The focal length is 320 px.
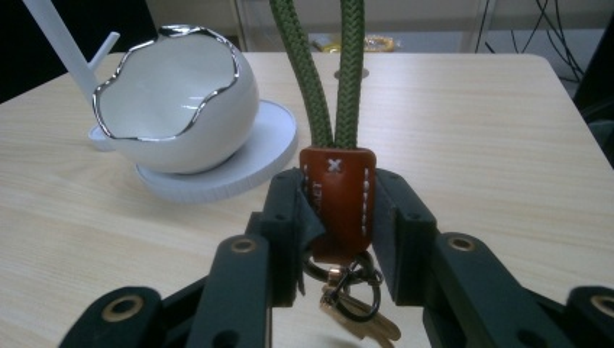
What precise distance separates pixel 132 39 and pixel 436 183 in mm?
1403

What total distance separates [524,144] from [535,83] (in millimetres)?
135

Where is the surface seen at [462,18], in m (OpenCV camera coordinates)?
(0.721, -0.718, 1.442)

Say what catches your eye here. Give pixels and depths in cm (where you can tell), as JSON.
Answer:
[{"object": "bowl", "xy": [174, 106], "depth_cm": 31.3}, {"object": "green cord", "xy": [351, 73]}]

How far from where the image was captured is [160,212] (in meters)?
0.273

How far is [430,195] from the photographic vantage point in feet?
0.827

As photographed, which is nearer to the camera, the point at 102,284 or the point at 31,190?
the point at 102,284

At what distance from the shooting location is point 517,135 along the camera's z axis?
297mm

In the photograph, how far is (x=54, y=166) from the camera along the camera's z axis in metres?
0.352

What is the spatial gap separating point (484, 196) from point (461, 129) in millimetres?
96

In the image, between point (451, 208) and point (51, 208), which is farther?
point (51, 208)

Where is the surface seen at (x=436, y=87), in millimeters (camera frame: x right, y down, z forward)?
(161, -107, 389)

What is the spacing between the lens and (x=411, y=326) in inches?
6.98

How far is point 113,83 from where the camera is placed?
278mm

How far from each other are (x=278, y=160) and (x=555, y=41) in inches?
65.72

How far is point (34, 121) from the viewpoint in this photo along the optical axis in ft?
1.475

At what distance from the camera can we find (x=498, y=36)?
1.434m

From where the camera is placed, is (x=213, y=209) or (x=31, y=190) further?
(x=31, y=190)
